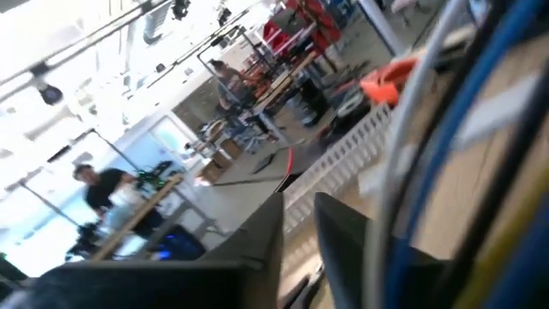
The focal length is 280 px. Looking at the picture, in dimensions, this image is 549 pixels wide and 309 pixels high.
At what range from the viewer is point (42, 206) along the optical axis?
3077mm

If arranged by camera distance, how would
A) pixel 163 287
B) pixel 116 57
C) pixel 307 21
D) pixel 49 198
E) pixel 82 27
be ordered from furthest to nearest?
pixel 307 21 → pixel 116 57 → pixel 49 198 → pixel 82 27 → pixel 163 287

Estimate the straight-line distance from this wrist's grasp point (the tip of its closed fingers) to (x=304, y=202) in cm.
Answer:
32.9

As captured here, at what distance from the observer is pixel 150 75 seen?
4.029 meters

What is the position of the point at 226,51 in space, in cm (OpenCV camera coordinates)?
(-76.0, -162.4, 426.2)

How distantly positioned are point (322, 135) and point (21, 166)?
3.874m

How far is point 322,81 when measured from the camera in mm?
4367

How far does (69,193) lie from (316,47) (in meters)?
4.005

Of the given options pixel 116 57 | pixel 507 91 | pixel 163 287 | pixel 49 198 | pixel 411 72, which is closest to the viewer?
pixel 163 287

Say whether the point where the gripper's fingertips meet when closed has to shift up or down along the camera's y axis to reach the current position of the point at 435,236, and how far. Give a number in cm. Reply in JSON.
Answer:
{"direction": "down", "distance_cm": 5.9}

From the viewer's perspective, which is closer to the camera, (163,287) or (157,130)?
(163,287)

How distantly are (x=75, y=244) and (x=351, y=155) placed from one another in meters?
3.636

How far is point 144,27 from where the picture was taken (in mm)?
3970

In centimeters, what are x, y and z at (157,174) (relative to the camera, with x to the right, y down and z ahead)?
(-147.1, 22.1, 342.8)

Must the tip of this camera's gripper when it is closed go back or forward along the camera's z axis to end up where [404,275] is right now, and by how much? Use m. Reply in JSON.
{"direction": "back", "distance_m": 0.064}

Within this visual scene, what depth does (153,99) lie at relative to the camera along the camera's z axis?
4.026 meters

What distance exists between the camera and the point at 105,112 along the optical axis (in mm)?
3705

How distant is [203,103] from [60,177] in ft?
6.753

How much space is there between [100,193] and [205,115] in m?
1.882

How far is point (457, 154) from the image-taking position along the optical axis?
33.1 centimetres

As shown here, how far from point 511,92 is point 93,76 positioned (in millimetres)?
4482

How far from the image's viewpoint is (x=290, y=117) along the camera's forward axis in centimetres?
441.2

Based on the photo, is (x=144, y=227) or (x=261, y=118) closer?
(x=144, y=227)

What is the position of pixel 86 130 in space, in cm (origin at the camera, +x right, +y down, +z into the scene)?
(-243.3, -34.2, 352.4)

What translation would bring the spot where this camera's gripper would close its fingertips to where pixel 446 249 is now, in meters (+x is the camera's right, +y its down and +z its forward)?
(0.145, 0.065, 0.142)

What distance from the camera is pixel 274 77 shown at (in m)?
4.303

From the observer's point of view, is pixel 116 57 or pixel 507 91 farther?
pixel 116 57
